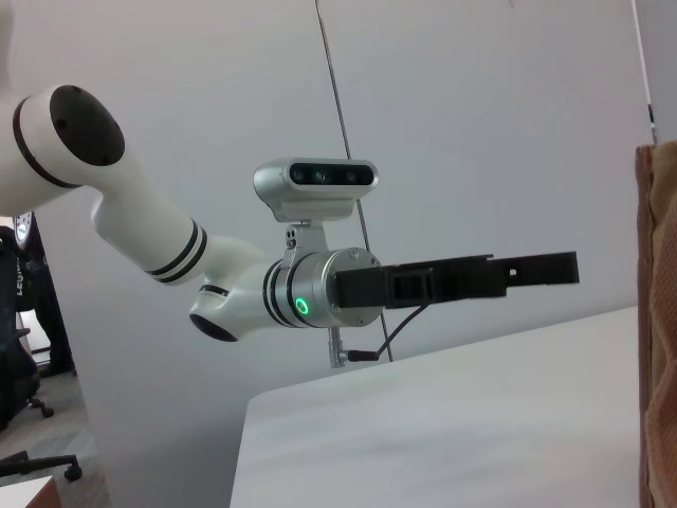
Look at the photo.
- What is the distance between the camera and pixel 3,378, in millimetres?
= 2450
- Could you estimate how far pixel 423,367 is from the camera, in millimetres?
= 790
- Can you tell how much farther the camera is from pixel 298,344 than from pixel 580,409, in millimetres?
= 263
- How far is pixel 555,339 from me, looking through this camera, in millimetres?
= 793
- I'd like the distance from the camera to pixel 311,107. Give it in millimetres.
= 817
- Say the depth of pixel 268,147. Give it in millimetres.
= 818
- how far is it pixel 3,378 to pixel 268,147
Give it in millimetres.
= 2111
